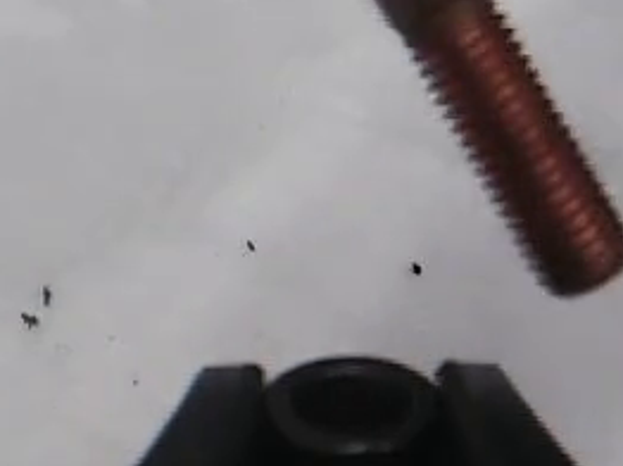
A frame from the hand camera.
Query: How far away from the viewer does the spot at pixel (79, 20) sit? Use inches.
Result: It's 14.3 inches away.
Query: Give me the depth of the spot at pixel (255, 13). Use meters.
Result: Roughly 0.394 meters from the viewpoint.
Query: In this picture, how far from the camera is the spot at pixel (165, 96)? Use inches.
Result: The camera is 13.7 inches from the spot at pixel (165, 96).
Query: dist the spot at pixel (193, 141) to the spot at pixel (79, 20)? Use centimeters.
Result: Around 6.1 centimeters.
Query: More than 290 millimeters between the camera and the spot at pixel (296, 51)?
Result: yes
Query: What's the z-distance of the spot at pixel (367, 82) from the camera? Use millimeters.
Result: It's 385 millimeters away.
